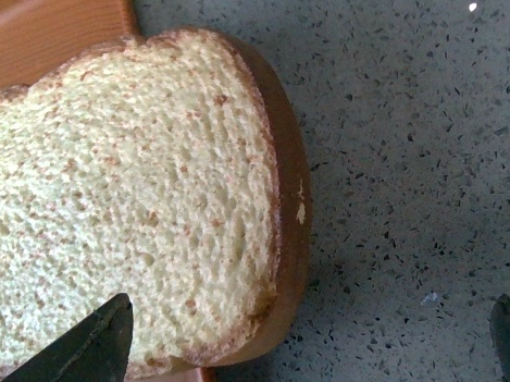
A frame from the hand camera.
**Lateral shift needed to align the end effector with the wooden tray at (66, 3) in millimetres?**
left: 105

**How much reach is still needed along the approach axis to get level with the wooden tray in millimetres? Number only.**
142

**Based on the hand-eye camera, up or down to aim at the wooden tray?**
up

